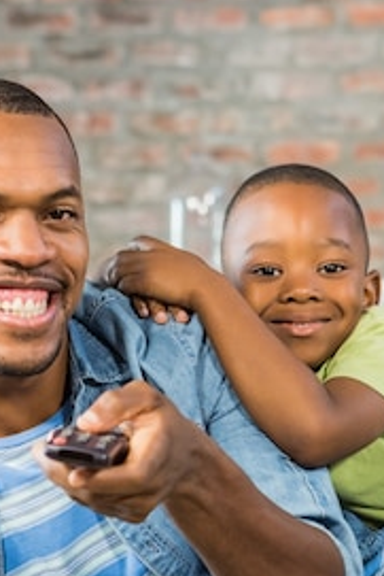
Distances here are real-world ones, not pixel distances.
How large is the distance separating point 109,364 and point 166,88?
2.98 metres

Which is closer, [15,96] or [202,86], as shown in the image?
[15,96]

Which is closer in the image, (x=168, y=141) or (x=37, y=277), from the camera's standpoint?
(x=37, y=277)

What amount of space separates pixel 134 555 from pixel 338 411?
29cm

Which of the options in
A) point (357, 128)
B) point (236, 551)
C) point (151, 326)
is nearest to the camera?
point (236, 551)

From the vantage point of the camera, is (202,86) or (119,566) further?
(202,86)

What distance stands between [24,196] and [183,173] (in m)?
3.07

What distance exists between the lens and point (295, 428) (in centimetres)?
176

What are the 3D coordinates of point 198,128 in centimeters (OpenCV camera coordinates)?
(2, -45, 471)

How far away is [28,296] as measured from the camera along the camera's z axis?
5.41 ft

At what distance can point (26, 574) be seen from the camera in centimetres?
170

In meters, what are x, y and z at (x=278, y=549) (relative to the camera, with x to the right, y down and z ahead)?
(0.08, 0.24, 1.51)

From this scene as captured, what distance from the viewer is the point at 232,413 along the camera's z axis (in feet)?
5.83

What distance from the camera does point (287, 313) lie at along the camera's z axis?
81.4 inches

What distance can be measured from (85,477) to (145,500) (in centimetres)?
7

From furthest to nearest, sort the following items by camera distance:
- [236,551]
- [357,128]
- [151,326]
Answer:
[357,128] → [151,326] → [236,551]

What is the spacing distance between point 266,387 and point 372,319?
1.19ft

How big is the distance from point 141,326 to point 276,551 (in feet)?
1.36

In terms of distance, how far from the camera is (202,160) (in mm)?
4705

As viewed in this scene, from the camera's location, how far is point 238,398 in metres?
1.78

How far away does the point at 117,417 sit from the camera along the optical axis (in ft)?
4.39

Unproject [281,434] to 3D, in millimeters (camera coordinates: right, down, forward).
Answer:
(96, 158, 1768)

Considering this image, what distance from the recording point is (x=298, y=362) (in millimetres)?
1815
